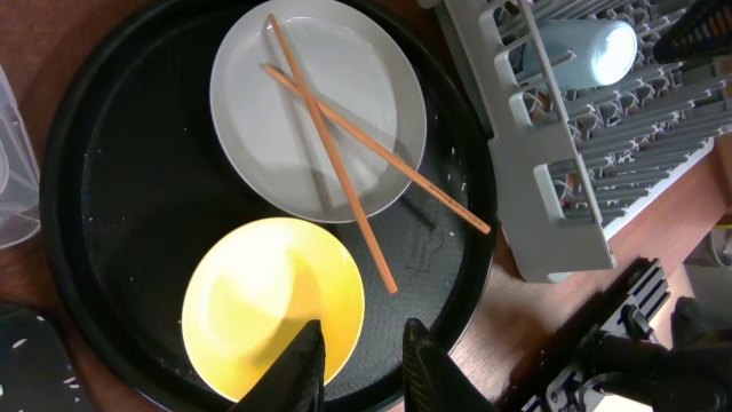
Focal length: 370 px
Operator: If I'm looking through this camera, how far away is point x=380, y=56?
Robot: around 14in
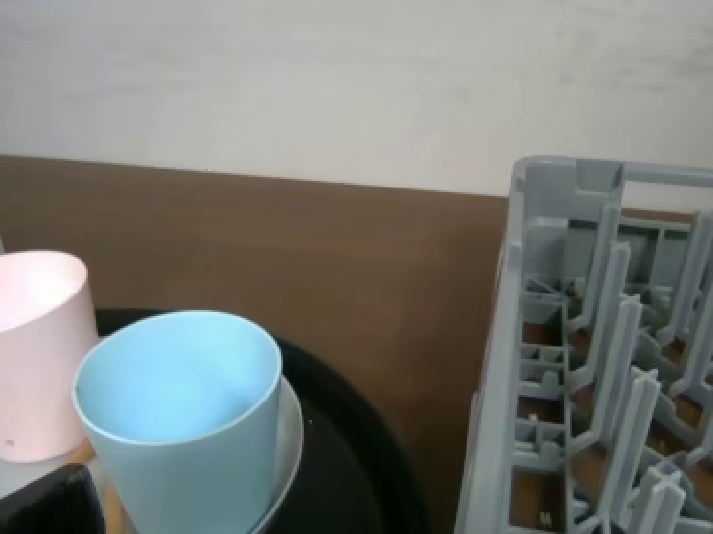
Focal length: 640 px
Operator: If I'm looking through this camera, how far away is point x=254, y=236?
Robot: around 22in
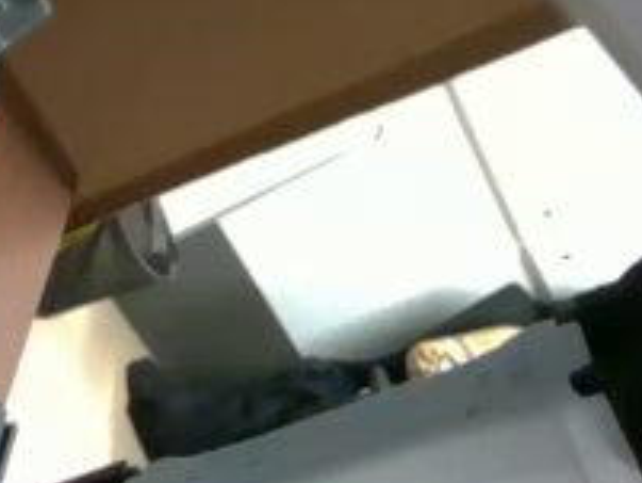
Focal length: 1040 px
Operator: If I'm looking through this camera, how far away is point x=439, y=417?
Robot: around 15in
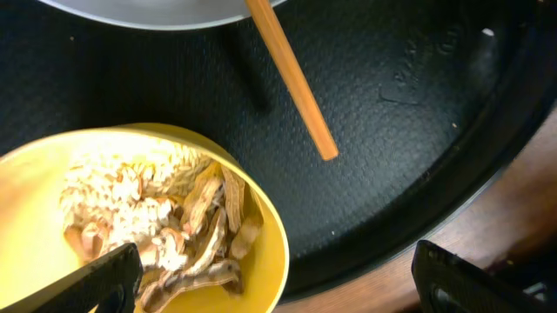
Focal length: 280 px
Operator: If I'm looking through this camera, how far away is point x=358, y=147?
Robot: around 6in
